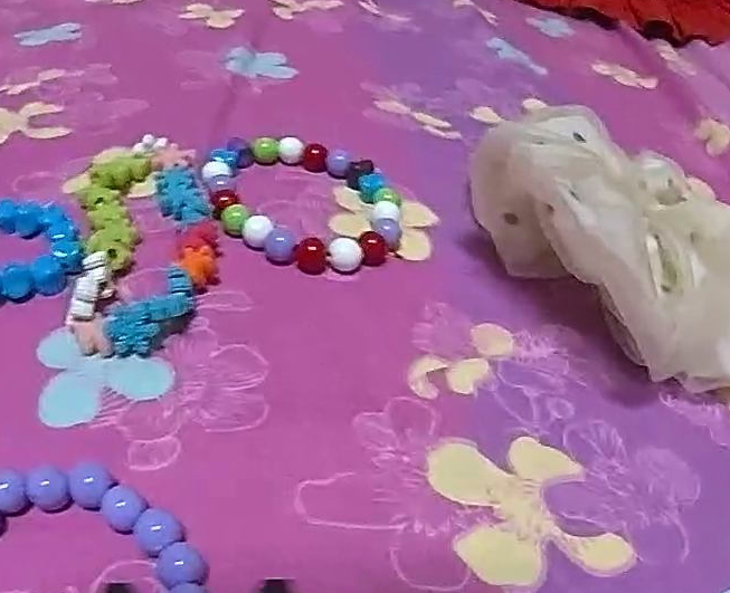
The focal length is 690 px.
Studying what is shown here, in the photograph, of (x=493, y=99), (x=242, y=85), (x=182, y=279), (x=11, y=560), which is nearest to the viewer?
(x=11, y=560)

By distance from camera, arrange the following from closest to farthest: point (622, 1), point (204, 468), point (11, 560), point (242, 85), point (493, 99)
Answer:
point (11, 560) < point (204, 468) < point (242, 85) < point (493, 99) < point (622, 1)

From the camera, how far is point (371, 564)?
132 millimetres

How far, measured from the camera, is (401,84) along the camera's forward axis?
31.8 cm

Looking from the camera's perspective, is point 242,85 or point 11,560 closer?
point 11,560

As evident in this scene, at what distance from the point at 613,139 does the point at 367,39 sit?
13.9 centimetres

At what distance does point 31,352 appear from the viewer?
16.0 cm

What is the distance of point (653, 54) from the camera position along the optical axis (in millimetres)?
432

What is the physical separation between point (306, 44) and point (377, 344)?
0.22 meters

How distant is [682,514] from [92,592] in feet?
0.46

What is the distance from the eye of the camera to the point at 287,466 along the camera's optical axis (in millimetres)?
147

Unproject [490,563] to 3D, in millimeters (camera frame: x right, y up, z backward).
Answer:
(29, -54, -137)

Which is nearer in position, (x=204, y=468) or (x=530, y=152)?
(x=204, y=468)

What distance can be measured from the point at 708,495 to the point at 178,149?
195mm

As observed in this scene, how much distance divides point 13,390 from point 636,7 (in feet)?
1.72

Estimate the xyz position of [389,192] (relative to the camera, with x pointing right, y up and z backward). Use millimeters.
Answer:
(9, 34, -226)

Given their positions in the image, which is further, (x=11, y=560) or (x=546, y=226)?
(x=546, y=226)

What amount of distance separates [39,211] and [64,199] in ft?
0.07

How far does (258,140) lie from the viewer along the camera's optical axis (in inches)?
9.49

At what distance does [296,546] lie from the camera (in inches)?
5.20

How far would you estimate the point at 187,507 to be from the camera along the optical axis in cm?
13.4

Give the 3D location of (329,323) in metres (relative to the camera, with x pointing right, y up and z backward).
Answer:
(-0.010, -0.007, -0.184)

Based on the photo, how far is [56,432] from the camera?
0.14 meters
